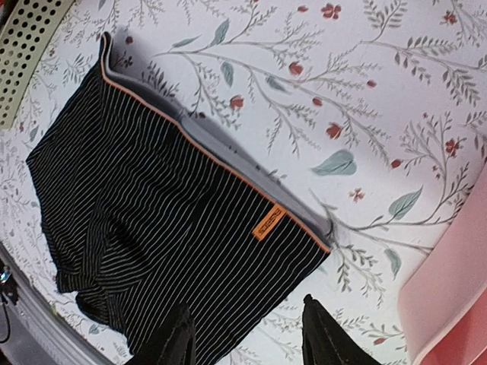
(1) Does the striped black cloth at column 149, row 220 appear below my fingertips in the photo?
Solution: no
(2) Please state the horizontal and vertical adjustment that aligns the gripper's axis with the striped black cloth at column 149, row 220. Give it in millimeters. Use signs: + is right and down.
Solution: [-88, 41]
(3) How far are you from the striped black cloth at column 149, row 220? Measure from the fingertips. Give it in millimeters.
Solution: 159
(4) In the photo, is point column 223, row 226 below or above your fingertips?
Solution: above
